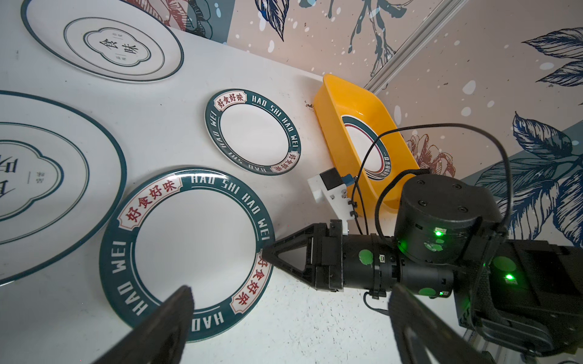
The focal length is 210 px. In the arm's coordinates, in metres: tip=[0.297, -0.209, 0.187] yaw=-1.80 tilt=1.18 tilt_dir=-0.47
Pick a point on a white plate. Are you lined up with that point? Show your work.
White plate: at (61, 156)
Where the gripper would land if lowered vertically: (207, 321)
Gap right in the image ≈ -0.177 m
Gap up in the image ≈ 0.131 m
Image right, in the arm's axes = (cos(yaw), sin(yaw)) = (cos(-1.80), sin(-1.80)) = (-0.227, -0.974)
Image up, in the arm's axes = (-sin(yaw), cos(yaw)) = (0.974, -0.227)
Move = gap right × image right + gap up × image up = -0.177 × (-0.227, -0.974) + 0.131 × (0.974, -0.227) = (0.168, 0.143) m
New position = tip + move = (0.297, -0.209) + (0.168, 0.143) = (0.465, -0.066) m
Length of the move = √(0.168² + 0.143²) = 0.221 m
Lined up (within 0.02 m)? 0.221 ≥ 0.02, so no
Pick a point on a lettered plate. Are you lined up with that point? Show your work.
Lettered plate: at (189, 231)
Where the gripper would land if lowered vertically: (207, 321)
Gap right in the image ≈ -0.038 m
Gap up in the image ≈ 0.085 m
Image right, in the arm's axes = (cos(yaw), sin(yaw)) = (cos(-1.80), sin(-1.80)) = (-0.227, -0.974)
Image up, in the arm's axes = (-sin(yaw), cos(yaw)) = (0.974, -0.227)
Move = gap right × image right + gap up × image up = -0.038 × (-0.227, -0.974) + 0.085 × (0.974, -0.227) = (0.091, 0.018) m
New position = tip + move = (0.297, -0.209) + (0.091, 0.018) = (0.388, -0.191) m
Length of the move = √(0.091² + 0.018²) = 0.093 m
Lined up (within 0.02 m)? 0.093 ≥ 0.02, so no
